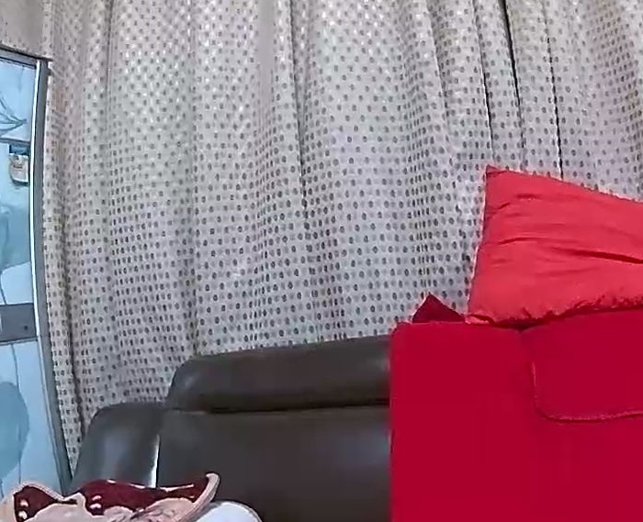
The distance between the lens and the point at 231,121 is 1.34 m.
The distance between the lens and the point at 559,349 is 0.90 m.
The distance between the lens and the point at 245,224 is 1.33 m.
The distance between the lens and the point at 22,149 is 1.38 m.
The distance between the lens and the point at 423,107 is 1.21 m.
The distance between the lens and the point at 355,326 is 1.23 m.
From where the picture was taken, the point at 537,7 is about 1.21 m away.
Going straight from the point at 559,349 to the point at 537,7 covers 0.85 m.
